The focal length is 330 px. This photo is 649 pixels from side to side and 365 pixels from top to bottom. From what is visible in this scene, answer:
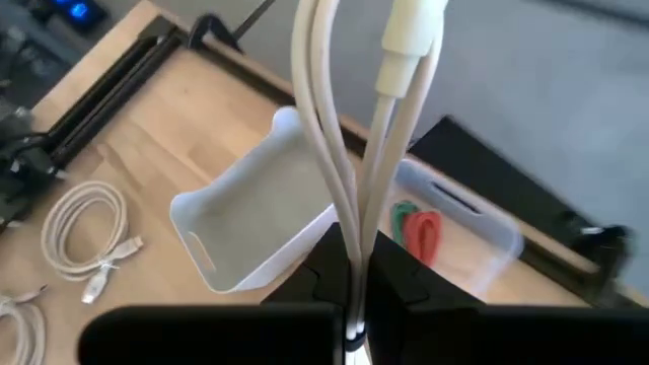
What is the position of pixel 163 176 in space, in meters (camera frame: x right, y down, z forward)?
(-0.245, -0.007, 0.506)

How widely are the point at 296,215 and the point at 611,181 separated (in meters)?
1.209

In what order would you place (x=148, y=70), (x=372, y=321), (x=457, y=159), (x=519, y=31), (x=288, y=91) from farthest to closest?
(x=519, y=31) → (x=457, y=159) → (x=148, y=70) → (x=288, y=91) → (x=372, y=321)

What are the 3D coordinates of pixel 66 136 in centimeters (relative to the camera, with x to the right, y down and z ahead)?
(-45.7, -8.1, 58.2)

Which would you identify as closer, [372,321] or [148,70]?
[372,321]

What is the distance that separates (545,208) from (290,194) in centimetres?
54.1

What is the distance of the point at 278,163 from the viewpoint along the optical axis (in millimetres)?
454

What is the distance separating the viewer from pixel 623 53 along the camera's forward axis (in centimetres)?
123.9

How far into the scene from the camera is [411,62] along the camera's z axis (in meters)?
0.079

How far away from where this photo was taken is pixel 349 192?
8.6 cm

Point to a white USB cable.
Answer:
(374,140)

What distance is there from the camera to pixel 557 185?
44.74 inches

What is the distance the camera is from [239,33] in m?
1.799

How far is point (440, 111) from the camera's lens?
4.402 feet

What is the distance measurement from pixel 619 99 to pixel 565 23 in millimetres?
393

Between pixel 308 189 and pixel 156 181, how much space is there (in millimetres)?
248

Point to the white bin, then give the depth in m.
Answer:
[254,219], 0.439 m

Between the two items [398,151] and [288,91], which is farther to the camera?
[288,91]

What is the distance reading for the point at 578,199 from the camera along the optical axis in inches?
43.43
